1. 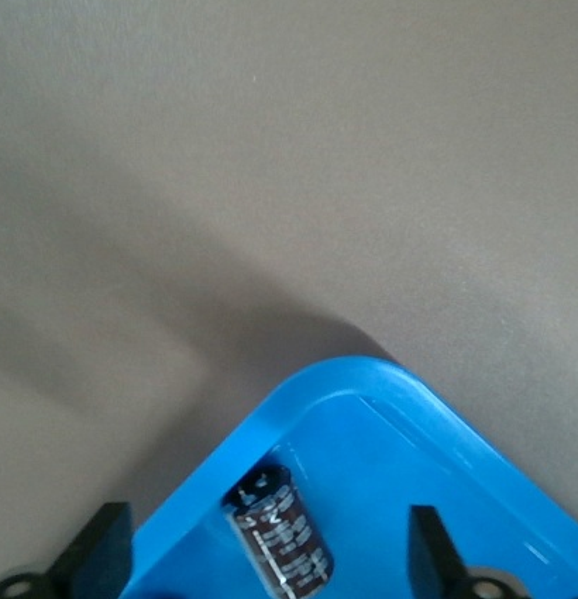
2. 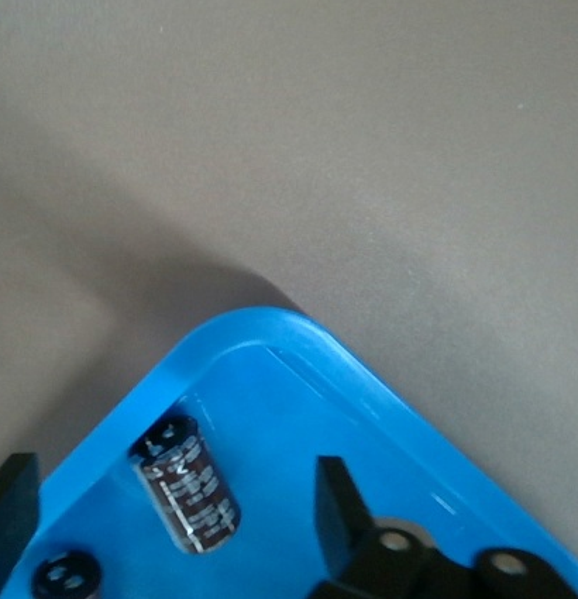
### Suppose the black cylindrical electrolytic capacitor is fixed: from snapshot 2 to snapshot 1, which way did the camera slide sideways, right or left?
Left

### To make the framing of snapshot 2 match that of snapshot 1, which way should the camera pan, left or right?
Left

